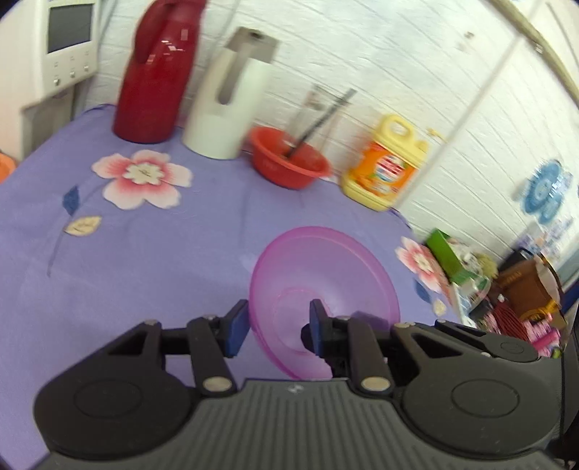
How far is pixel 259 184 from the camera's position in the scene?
1.619 ft

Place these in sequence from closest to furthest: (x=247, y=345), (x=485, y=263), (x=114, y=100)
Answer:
(x=247, y=345), (x=114, y=100), (x=485, y=263)

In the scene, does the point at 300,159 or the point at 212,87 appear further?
the point at 300,159

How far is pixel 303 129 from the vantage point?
0.494 metres

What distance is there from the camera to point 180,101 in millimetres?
427

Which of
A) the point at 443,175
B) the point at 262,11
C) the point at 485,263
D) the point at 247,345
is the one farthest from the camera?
the point at 485,263

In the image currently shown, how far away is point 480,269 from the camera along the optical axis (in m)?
0.828

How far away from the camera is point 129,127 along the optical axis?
1.271ft

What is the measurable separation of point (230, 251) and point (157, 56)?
355 mm

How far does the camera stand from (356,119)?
0.617 m

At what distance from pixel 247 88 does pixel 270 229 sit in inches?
9.79

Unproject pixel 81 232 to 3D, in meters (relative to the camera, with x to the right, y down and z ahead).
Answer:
(-0.249, -0.009, 0.235)

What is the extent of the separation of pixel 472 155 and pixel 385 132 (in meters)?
0.403

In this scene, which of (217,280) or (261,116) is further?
(261,116)

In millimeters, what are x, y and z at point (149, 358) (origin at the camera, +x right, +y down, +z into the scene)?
(-46, 36, 68)

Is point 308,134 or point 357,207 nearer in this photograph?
point 308,134

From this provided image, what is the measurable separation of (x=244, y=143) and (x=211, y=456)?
579 millimetres

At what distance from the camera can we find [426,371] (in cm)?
6.1

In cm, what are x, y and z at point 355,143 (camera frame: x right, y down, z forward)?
(14.7, -25.4, 66.5)

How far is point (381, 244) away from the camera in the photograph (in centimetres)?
56.0

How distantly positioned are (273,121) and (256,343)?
0.515 meters

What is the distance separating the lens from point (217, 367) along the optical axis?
67mm

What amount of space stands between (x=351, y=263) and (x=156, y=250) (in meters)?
0.224
